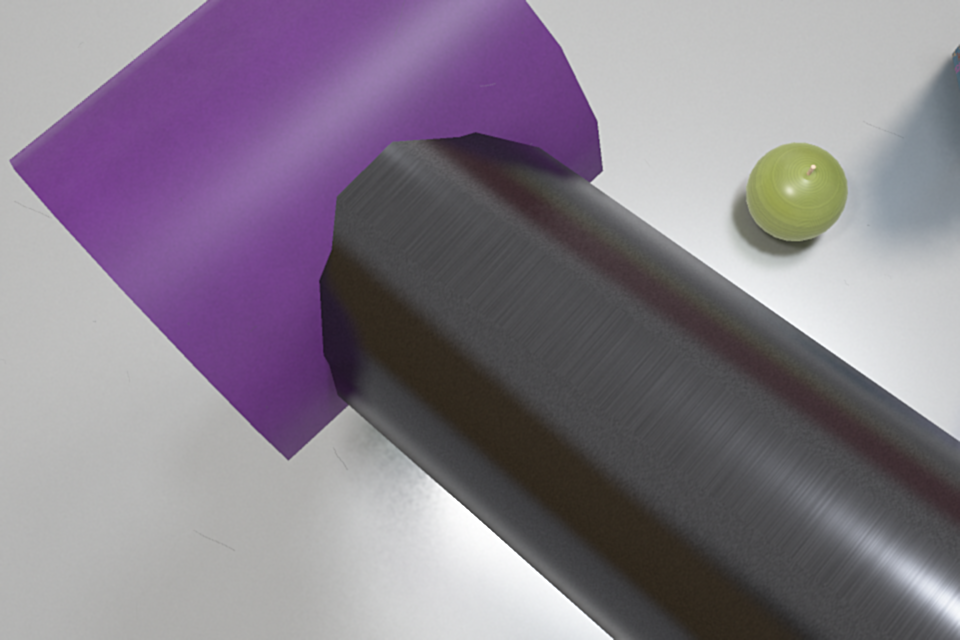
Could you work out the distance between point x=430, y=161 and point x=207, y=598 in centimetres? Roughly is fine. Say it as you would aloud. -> fifty-one centimetres
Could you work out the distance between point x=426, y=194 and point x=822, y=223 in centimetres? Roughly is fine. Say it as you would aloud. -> fifty-two centimetres
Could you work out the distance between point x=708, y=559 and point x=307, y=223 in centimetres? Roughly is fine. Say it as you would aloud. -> nine centimetres
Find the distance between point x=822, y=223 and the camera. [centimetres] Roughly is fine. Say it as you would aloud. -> sixty-seven centimetres
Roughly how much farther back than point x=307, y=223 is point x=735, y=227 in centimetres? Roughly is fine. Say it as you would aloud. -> fifty-one centimetres
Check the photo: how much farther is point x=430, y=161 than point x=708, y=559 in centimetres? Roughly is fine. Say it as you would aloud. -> three centimetres
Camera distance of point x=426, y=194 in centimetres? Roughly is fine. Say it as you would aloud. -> twenty centimetres
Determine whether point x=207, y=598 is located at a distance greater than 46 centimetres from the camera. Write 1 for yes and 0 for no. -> 1
